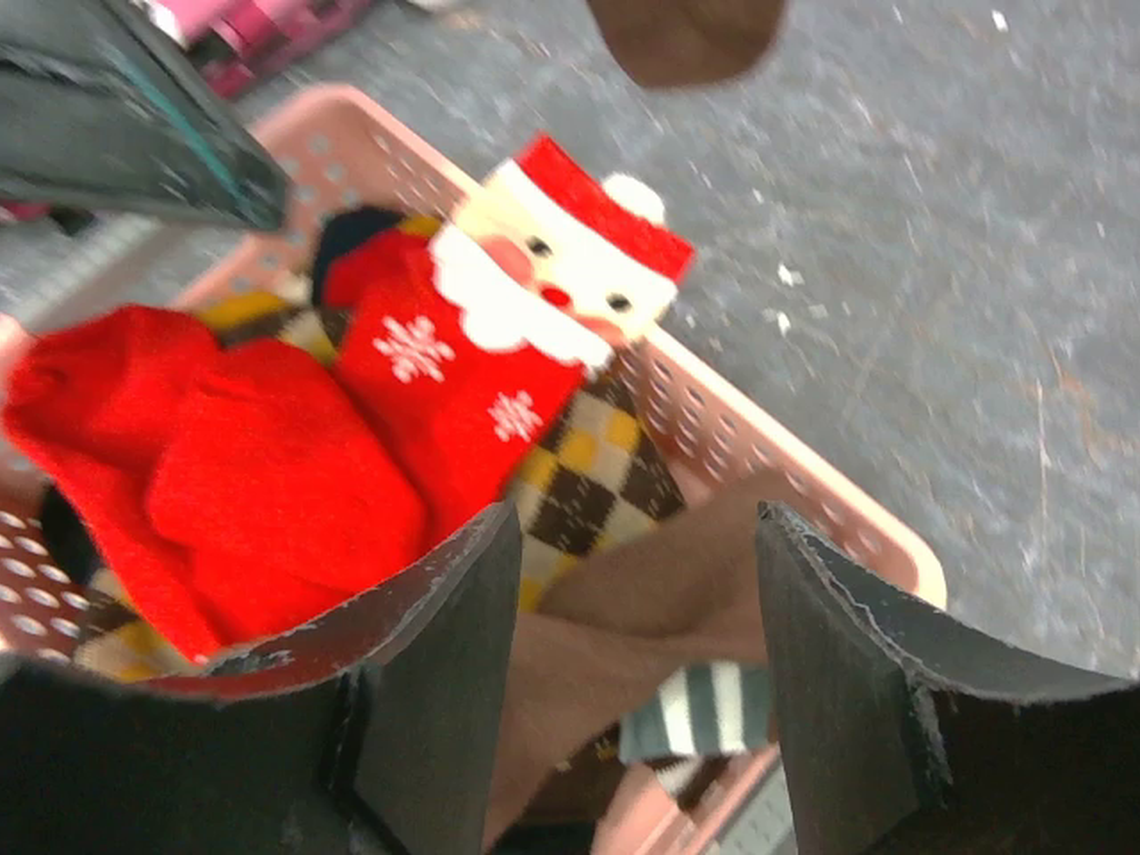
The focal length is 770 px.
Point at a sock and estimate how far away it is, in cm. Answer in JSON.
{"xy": [284, 499], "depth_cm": 21.5}
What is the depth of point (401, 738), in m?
0.077
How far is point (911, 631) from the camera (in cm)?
8.3
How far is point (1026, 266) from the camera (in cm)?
36.4
